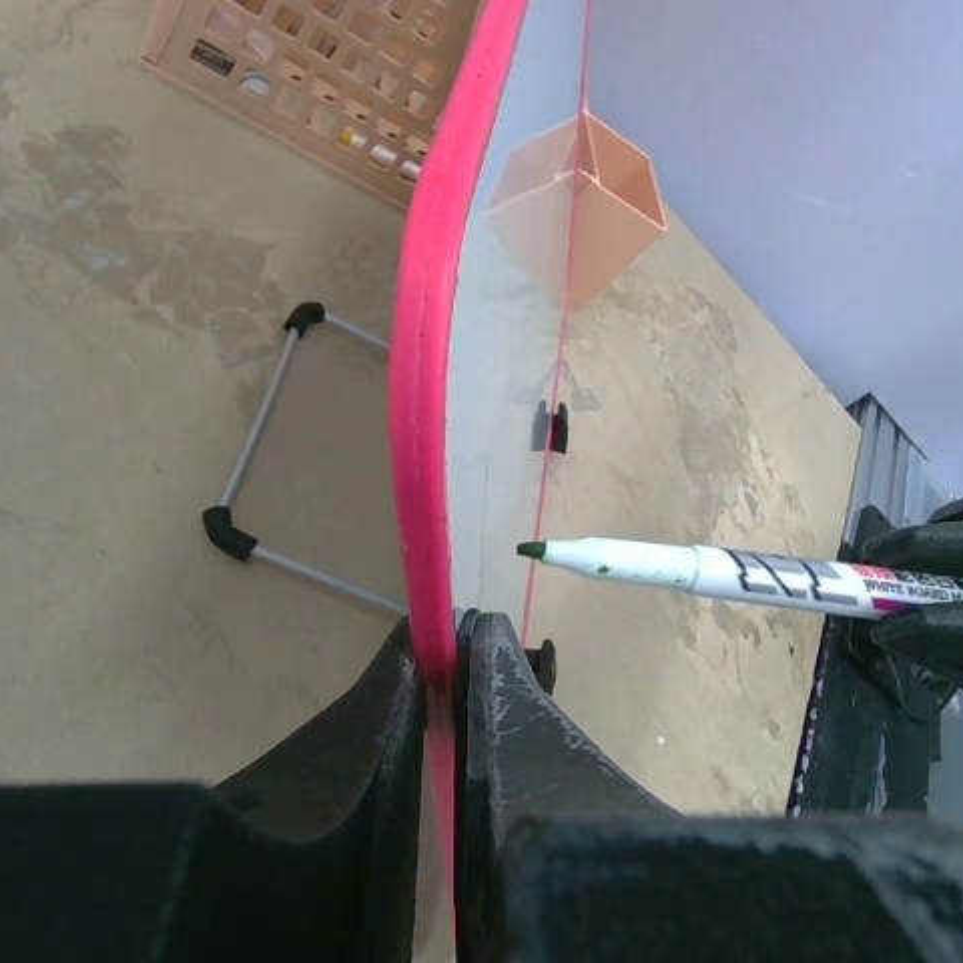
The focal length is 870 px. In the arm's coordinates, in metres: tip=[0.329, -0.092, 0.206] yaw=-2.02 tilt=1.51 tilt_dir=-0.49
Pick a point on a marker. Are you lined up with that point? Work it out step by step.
Marker: at (851, 590)
Where the gripper would land, going straight down: (122, 879)
Gap right in the image ≈ 0.068 m
Gap up in the image ≈ 0.017 m
Image right, in the arm's axes = (cos(yaw), sin(yaw)) = (cos(-2.02), sin(-2.02)) = (-0.434, -0.901)
Image up, in the arm's axes = (-sin(yaw), cos(yaw)) = (0.901, -0.434)
Move = gap right * image right + gap up * image up = 0.068 * (-0.434, -0.901) + 0.017 * (0.901, -0.434) = (-0.014, -0.069) m
Goal = tip + move = (0.329, -0.092) + (-0.014, -0.069) = (0.315, -0.161) m
Distance to move = sqrt((-0.014)^2 + (-0.069)^2) = 0.070 m
Lined up (within 0.02 m)? 0.070 >= 0.02, so no
